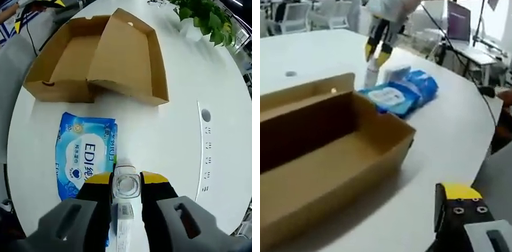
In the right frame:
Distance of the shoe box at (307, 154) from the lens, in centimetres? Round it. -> Somewhere near 32 centimetres.
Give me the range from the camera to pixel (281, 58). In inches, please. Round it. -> It's about 25 inches away.
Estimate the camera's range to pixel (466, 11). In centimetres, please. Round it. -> Its depth is about 97 centimetres.
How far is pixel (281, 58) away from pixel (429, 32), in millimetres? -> Best guess: 2326 millimetres.
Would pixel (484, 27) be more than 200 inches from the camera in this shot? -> Nope.
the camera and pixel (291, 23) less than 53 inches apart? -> Nope.
